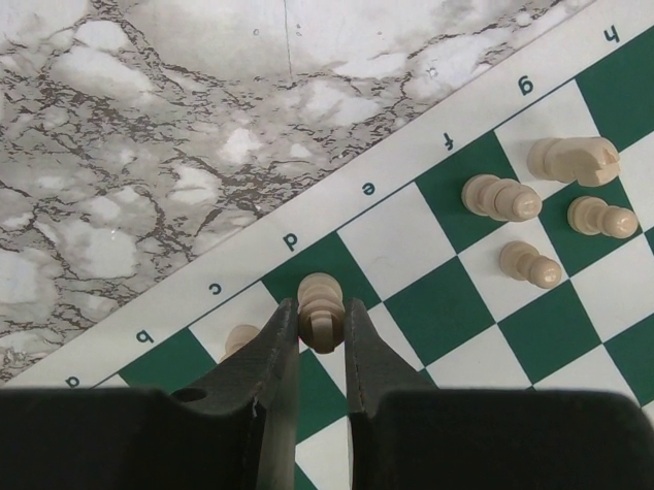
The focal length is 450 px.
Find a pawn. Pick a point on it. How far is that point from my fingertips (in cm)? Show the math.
Where the fingertips would meet: pixel (323, 309), depth: about 14.9 cm
Pawn: pixel (594, 219), depth: about 17.2 cm
Ahead = object depth - fingertip depth = 17.2 - 14.9 = 2.3 cm
Right of the fingertips: about 10.4 cm
Down from the fingertips: about -3.2 cm
Straight-line distance = sqrt(ahead^2 + right^2 + down^2) = sqrt(2.3^2 + 10.4^2 + (-3.2)^2) = 11.1 cm
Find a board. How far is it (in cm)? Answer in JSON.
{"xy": [652, 327], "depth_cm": 20.2}
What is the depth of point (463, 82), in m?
0.173
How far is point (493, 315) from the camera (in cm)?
19.5
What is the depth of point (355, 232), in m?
0.182
